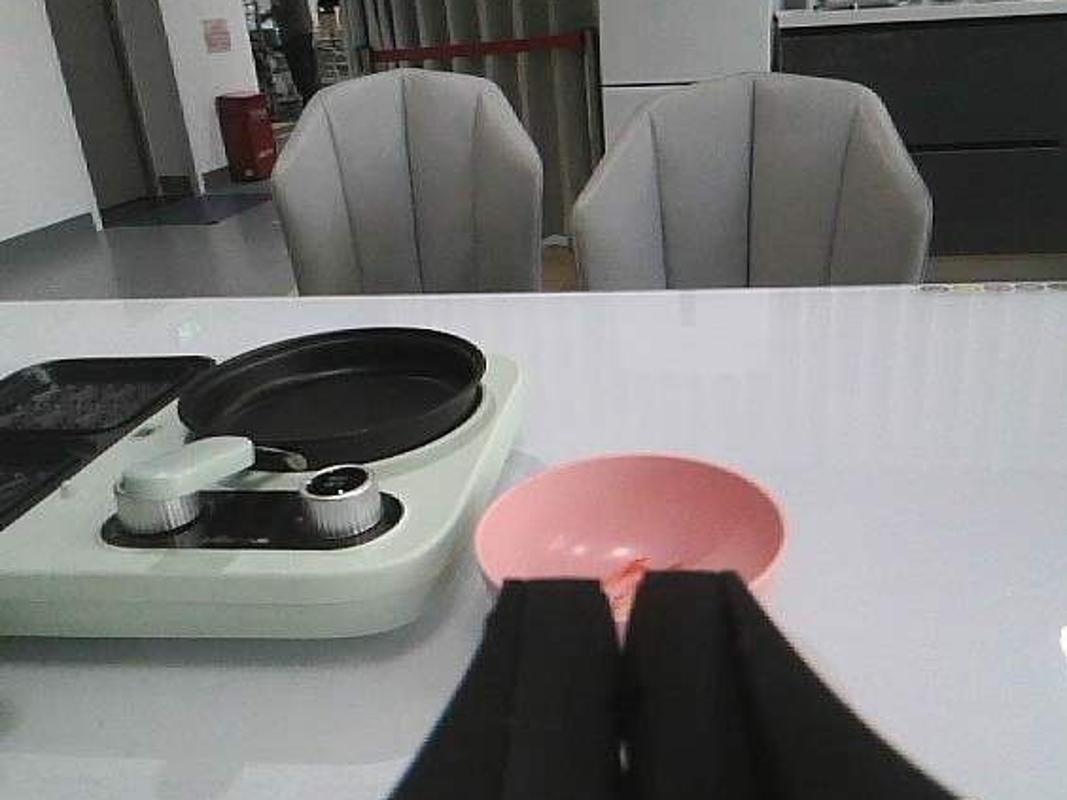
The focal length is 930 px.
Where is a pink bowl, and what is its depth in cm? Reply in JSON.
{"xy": [594, 517], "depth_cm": 44.4}
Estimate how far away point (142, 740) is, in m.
0.378
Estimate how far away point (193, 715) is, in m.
0.389
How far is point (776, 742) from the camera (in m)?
0.079
